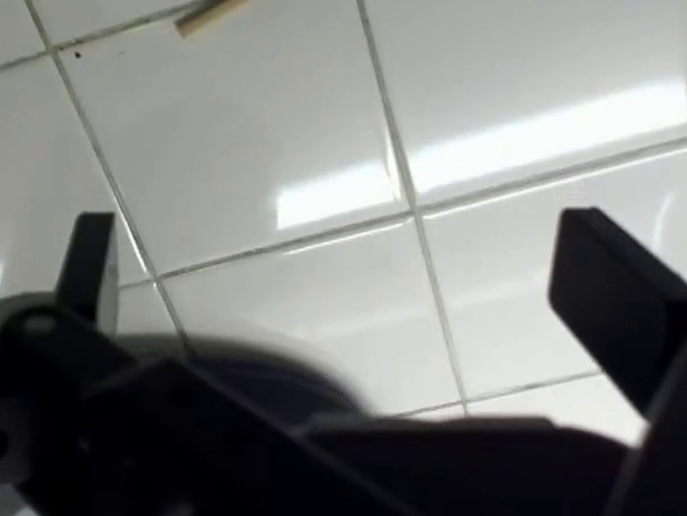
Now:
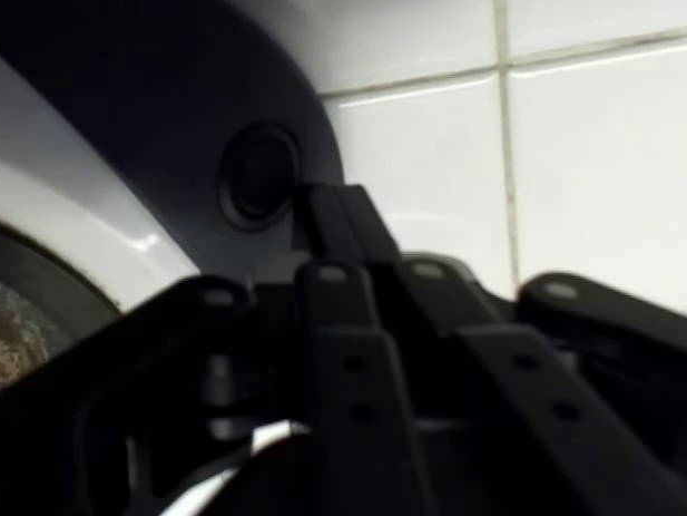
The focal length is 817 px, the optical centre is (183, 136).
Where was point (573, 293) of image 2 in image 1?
on the gripper
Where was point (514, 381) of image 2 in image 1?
on the gripper
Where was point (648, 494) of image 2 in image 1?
on the gripper
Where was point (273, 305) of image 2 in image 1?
on the gripper
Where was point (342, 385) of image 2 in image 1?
on the gripper
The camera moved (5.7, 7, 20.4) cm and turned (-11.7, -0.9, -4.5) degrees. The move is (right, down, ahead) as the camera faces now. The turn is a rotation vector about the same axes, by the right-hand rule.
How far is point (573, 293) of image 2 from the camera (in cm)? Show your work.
In image 1: it moves with the camera, so can't triangulate
Depth ≈ 11.9 cm
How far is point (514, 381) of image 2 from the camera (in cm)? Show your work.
In image 1: it moves with the camera, so can't triangulate
Depth ≈ 9.4 cm
